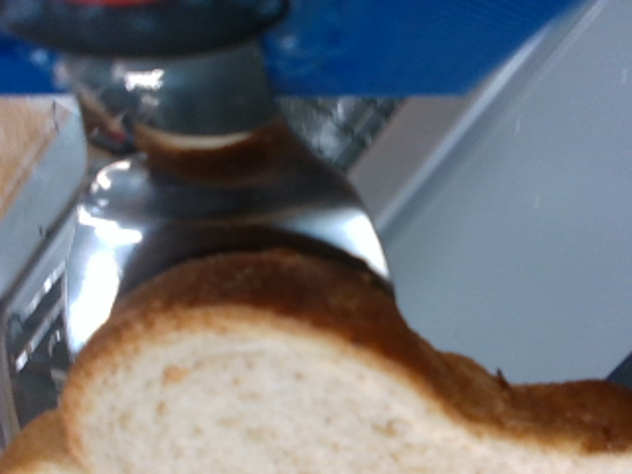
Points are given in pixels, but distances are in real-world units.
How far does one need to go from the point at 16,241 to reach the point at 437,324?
0.791 feet

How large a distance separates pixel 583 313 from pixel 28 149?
0.287 m

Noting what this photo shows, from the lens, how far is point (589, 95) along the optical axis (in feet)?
0.666

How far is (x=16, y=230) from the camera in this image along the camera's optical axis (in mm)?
337

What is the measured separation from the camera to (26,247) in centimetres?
34.1

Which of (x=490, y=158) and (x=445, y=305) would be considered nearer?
(x=490, y=158)

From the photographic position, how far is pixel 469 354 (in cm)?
25.5

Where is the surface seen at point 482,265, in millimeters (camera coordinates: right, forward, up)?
(59, 228, -12)

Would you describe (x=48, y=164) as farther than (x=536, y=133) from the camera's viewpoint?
Yes

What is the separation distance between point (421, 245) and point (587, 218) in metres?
0.074

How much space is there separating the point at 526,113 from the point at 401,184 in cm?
4.6

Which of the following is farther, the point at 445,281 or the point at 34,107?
the point at 34,107

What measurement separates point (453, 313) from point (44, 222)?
0.761 ft

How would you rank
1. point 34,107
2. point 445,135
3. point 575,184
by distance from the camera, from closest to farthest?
1. point 445,135
2. point 575,184
3. point 34,107

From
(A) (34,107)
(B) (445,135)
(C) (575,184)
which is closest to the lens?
(B) (445,135)

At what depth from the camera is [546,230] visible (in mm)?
231

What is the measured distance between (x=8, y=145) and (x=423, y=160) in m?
0.230

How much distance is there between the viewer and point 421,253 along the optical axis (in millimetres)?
212

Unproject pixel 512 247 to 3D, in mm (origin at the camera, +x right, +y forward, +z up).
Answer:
(71, 229, -5)

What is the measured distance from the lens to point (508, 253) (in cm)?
23.0

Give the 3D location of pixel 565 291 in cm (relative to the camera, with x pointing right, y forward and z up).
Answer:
(10.2, 25.7, -2.4)

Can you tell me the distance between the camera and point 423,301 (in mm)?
226

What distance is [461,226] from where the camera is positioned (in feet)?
0.699
